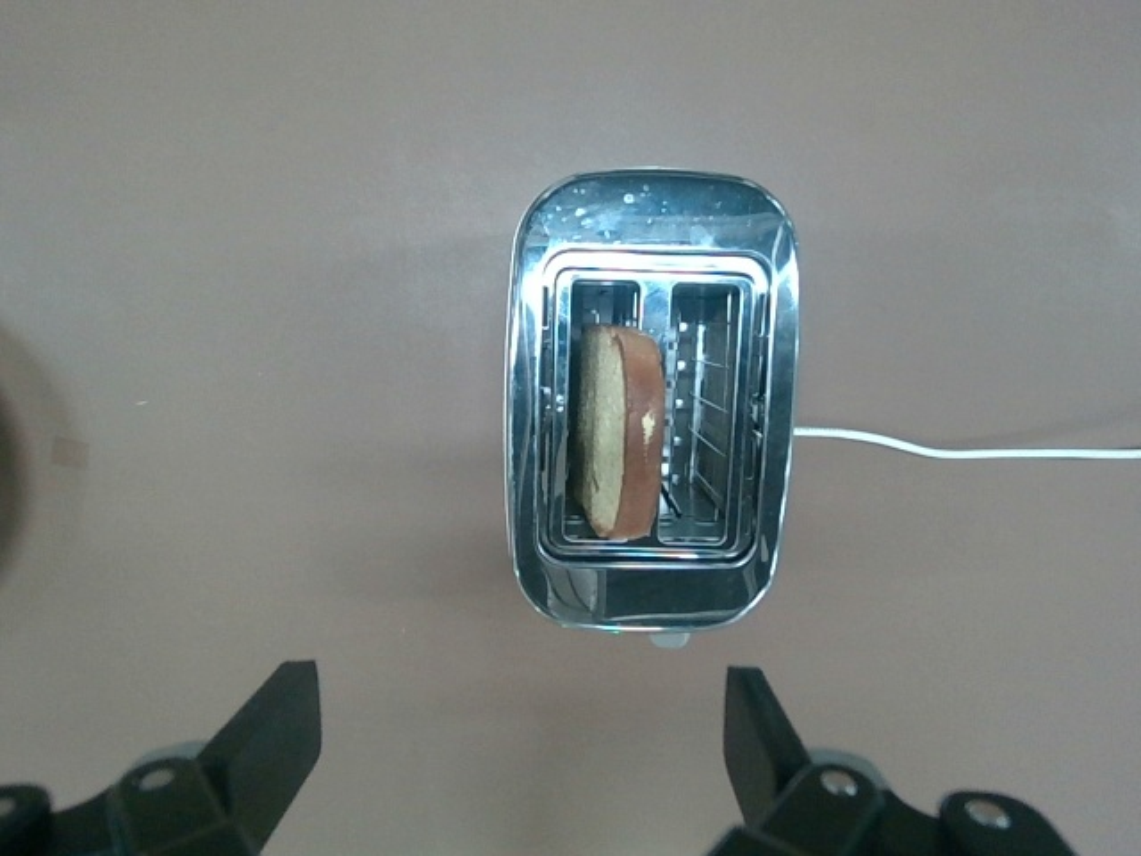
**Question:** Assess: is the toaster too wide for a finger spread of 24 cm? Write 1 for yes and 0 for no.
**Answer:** 0

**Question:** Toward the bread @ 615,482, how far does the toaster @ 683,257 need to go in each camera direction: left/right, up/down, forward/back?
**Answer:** Left: 3.6 cm, down: 11.2 cm, back: 2.4 cm

